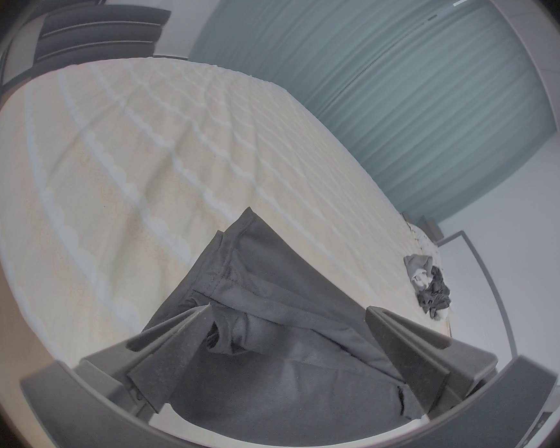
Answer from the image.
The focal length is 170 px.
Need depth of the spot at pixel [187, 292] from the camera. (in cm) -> 12.8 cm
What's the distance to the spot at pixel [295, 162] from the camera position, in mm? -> 412 mm
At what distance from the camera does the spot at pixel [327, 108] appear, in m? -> 1.300 m
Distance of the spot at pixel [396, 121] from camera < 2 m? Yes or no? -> yes
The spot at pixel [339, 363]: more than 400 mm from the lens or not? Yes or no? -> no
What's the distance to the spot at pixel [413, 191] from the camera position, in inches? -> 55.7 in
